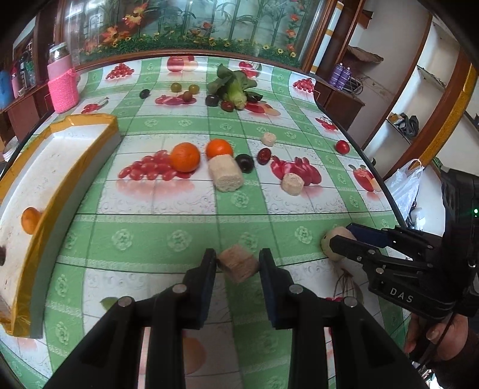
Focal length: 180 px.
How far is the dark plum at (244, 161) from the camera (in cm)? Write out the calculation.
Physical span: about 2.6 cm
Opposite edges: (241, 154), (251, 172)
Span in pixels = sqrt((251 - 241)^2 + (172 - 154)^2) = 21 px
Depth = focal length * physical span / span in pixels = 180 * 2.6 / 21 = 22.3 cm
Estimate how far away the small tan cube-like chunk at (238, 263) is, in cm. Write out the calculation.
Physical span: about 2.4 cm
Opposite edges: (226, 249), (250, 277)
Span in pixels = sqrt((250 - 226)^2 + (277 - 249)^2) = 37 px
Depth = focal length * physical span / span in pixels = 180 * 2.4 / 37 = 11.7 cm
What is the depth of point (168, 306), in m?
0.062
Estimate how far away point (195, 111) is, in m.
0.300
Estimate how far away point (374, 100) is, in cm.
100.9
